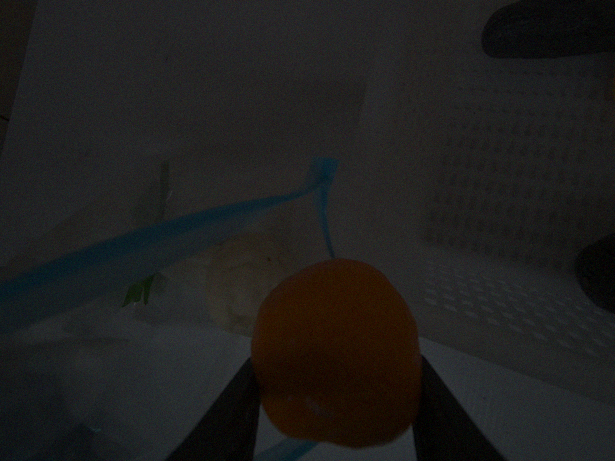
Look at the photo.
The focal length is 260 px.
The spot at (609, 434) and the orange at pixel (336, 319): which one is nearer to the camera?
The orange at pixel (336, 319).
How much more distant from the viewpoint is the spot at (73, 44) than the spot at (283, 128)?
0.149 meters.
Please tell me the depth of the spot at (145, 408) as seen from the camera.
0.331 meters.
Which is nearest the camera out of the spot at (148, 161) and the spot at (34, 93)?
The spot at (148, 161).
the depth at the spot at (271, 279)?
0.183 meters.
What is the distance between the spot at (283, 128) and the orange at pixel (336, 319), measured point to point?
0.246 meters.
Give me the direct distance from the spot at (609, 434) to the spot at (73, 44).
0.754 meters.
